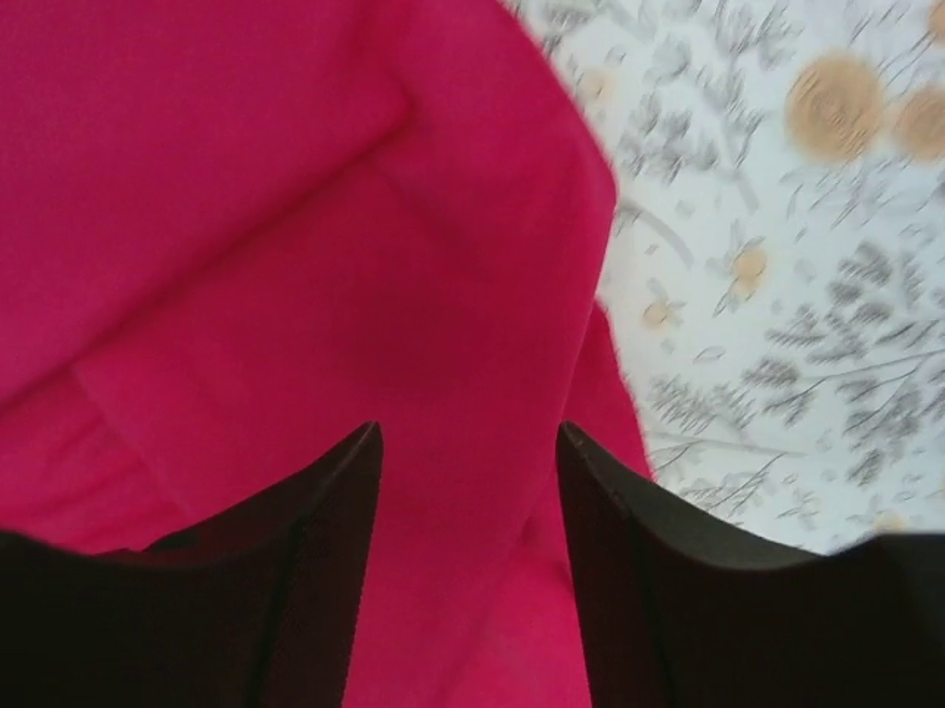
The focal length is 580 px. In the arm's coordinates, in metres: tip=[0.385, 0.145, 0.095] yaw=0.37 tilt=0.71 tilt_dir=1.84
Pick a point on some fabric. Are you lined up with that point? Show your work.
Fabric: pixel (297, 221)
Where the gripper would land, going straight down: (453, 381)
Gap right in the image: about -0.056 m
Gap up in the image: about 0.058 m
Image right, in the arm's axes = (cos(yaw), sin(yaw)) = (cos(0.37), sin(0.37)) = (0.932, 0.362)
Image up, in the arm's axes = (-sin(yaw), cos(yaw)) = (-0.362, 0.932)
Move = gap right * image right + gap up * image up = -0.056 * (0.932, 0.362) + 0.058 * (-0.362, 0.932) = (-0.073, 0.034) m
Goal = tip + move = (0.385, 0.145) + (-0.073, 0.034) = (0.312, 0.179) m
Distance to move = sqrt((-0.073)^2 + 0.034^2) = 0.081 m
Lined up (within 0.02 m)? 0.081 >= 0.02, so no
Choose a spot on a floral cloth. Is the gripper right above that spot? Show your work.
Floral cloth: pixel (770, 129)
Where the gripper would land, going straight down: (453, 381)
Gap right in the image: about 0.122 m
Gap up in the image: about 0.095 m
Image right, in the arm's axes = (cos(yaw), sin(yaw)) = (cos(0.37), sin(0.37)) = (0.932, 0.362)
Image up, in the arm's axes = (-sin(yaw), cos(yaw)) = (-0.362, 0.932)
Move = gap right * image right + gap up * image up = 0.122 * (0.932, 0.362) + 0.095 * (-0.362, 0.932) = (0.079, 0.133) m
Goal = tip + move = (0.385, 0.145) + (0.079, 0.133) = (0.464, 0.278) m
Distance to move = sqrt(0.079^2 + 0.133^2) = 0.155 m
Lined up (within 0.02 m)? 0.155 >= 0.02, so no
